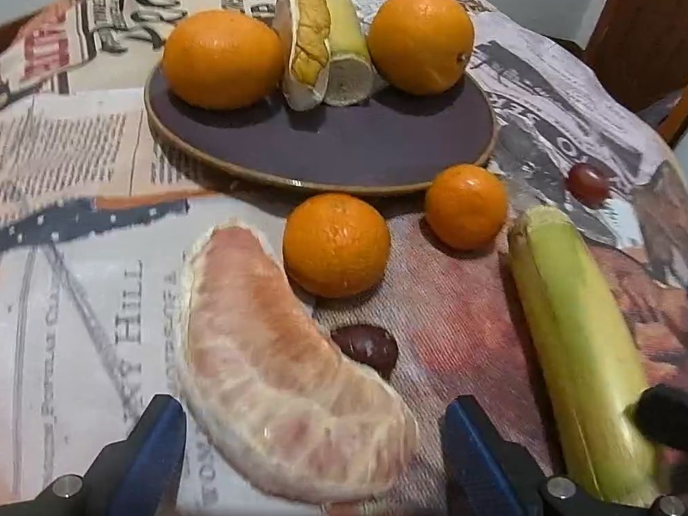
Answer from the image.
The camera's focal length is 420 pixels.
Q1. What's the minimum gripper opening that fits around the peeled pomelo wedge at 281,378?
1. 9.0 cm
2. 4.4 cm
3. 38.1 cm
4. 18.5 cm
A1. 2

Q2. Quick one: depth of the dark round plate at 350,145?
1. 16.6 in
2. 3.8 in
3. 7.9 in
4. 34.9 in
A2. 3

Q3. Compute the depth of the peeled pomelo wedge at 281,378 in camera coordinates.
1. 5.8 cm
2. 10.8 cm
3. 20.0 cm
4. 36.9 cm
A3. 2

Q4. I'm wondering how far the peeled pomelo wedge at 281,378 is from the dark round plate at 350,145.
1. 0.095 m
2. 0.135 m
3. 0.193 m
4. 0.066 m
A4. 2

